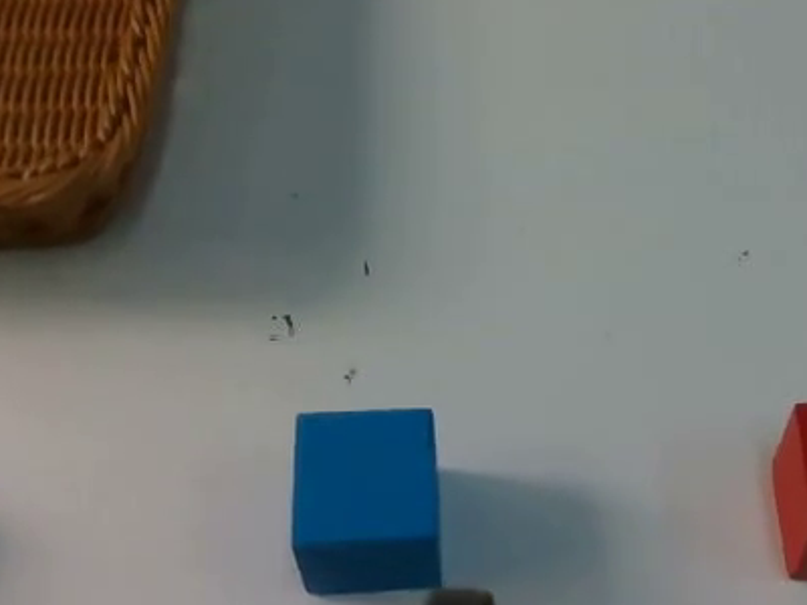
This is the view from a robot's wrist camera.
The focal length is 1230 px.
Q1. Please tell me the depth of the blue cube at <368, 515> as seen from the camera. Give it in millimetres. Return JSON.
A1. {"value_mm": 413}

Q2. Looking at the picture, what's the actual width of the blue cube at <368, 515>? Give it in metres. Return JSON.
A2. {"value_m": 0.05}

